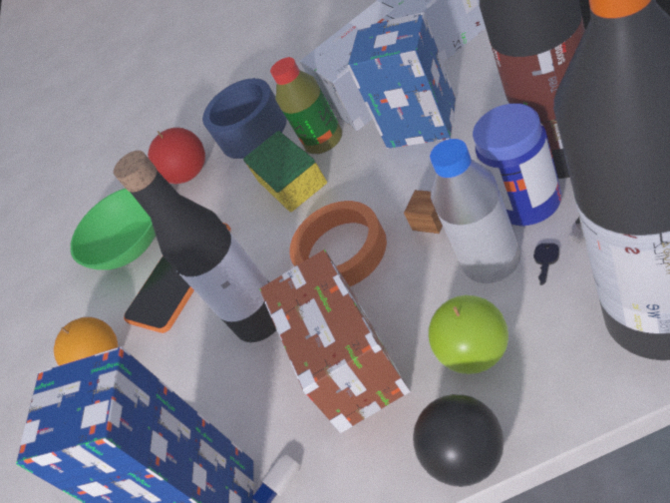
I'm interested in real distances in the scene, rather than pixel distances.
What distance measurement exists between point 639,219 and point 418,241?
0.999 ft

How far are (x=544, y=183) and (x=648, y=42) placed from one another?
0.28 m

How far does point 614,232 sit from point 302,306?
0.878 ft

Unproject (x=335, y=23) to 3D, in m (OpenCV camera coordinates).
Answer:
(0.001, -0.321, 1.035)

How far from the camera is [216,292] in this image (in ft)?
2.19

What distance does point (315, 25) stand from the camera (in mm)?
1053

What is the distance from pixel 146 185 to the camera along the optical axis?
588 mm

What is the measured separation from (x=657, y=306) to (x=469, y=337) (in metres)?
0.14

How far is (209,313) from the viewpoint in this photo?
0.78 metres

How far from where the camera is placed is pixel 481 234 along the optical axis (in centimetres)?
61.4

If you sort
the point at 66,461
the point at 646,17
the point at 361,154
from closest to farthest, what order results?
the point at 646,17 < the point at 66,461 < the point at 361,154

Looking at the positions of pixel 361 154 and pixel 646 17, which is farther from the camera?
pixel 361 154

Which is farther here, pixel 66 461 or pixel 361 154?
pixel 361 154

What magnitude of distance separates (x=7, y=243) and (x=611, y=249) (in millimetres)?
841

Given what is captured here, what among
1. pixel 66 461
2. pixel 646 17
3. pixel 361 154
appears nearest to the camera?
pixel 646 17

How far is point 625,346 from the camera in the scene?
1.885ft

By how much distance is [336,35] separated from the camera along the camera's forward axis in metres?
0.87

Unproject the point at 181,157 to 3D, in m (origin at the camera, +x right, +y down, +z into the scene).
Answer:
(-0.188, -0.115, 0.896)

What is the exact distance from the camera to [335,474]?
60.9 cm

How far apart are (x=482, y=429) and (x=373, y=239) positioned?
0.25 metres

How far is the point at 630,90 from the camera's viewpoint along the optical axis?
1.264 ft

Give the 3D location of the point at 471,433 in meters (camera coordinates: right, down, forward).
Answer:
(0.096, 0.128, 0.520)
